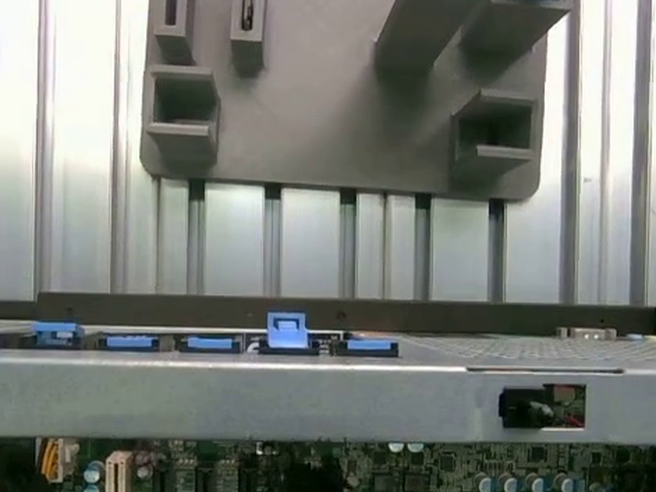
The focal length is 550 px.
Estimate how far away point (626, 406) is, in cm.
12.1
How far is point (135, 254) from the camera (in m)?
0.282
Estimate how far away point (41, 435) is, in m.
0.116
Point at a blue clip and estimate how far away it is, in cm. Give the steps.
Position in the image: (286, 326)
Edges: (268, 330), (307, 330)
Apparent span = 307 - 268 = 39 px
Physical span ≈ 1.1 cm
Depth = focal length * physical span / apparent span = 550 * 1.1 / 39 = 15.5 cm
